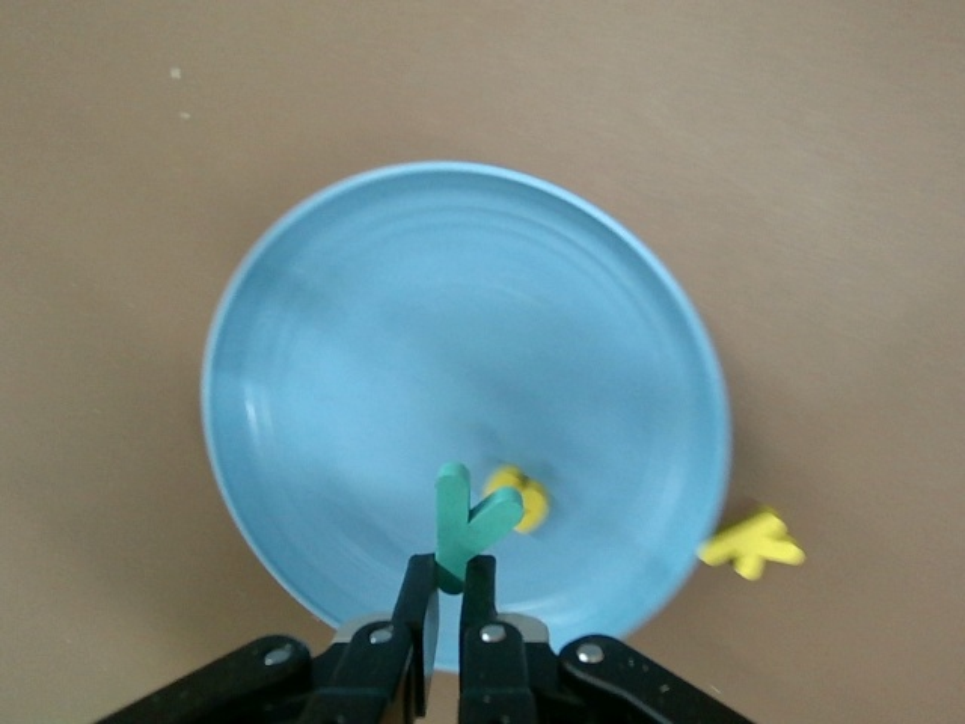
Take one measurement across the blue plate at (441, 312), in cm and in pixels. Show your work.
True size ≈ 19.4 cm
Edges: (204, 375), (728, 425)
Apparent size = √((728 − 204)² + (425 − 375)²) = 526 px
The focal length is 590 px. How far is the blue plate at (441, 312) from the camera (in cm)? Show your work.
Distance from the camera = focal length × true size / apparent size = 590 × 19.4 / 526 = 21.8 cm
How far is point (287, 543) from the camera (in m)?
0.25
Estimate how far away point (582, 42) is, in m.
0.20
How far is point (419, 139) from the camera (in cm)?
21.7
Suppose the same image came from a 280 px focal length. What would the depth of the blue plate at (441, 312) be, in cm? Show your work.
Distance from the camera = focal length × true size / apparent size = 280 × 19.4 / 526 = 10.3 cm
